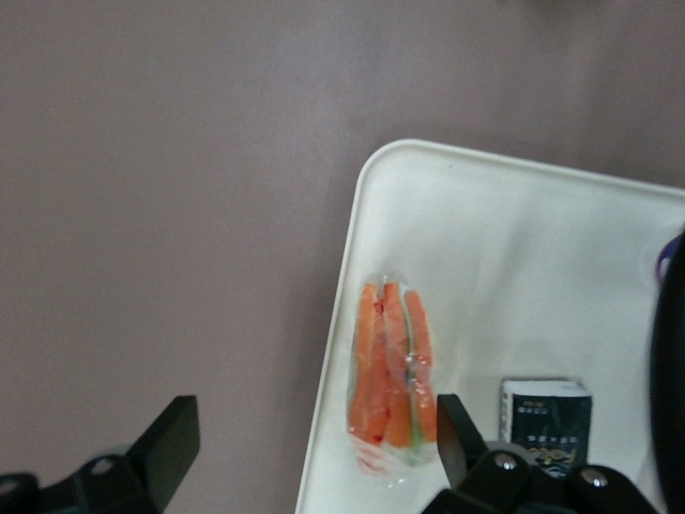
If the hand keeps moving straight where it points, how far until the fingertips are level with the small black carton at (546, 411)?
=> Approx. 4.2 inches.
Which direction and how far sideways to align the fingertips with the small black carton?
=> 5.5 inches right.
would 4 inches of forward travel leave the gripper short of the sandwich
Yes or no?
=> No.
Tool tip moves 2 inches along its heading. Still short of the cream tray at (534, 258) afterwards? Yes or no?
=> Yes.
For alignment with the cream tray, would you move the gripper left or right?
=> Right.
